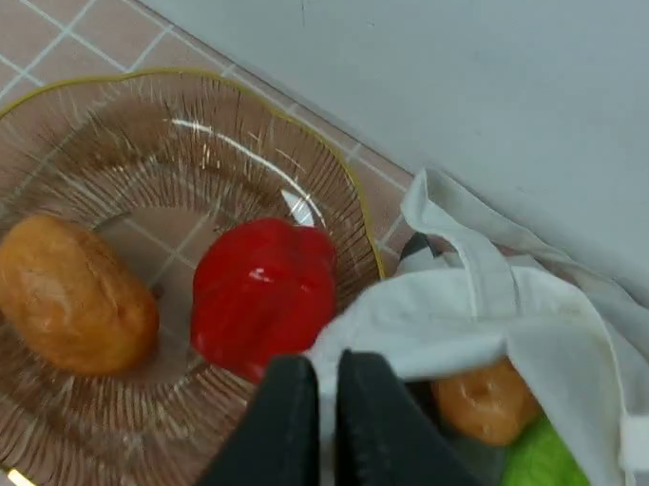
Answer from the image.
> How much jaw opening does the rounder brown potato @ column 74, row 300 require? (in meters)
Side to side, the width of the rounder brown potato @ column 74, row 300 is about 0.062 m.
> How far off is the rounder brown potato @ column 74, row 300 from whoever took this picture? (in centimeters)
Relative to the camera, the rounder brown potato @ column 74, row 300 sits at a depth of 42.9 cm.
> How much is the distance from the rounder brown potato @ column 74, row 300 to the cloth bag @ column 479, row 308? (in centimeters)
Going straight from the rounder brown potato @ column 74, row 300 to the cloth bag @ column 479, row 308 covers 19.7 cm.
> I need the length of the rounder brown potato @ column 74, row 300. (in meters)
The true length of the rounder brown potato @ column 74, row 300, not its pixel size, is 0.093 m.
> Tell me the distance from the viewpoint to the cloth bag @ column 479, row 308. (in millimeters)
The cloth bag @ column 479, row 308 sits 394 mm from the camera.
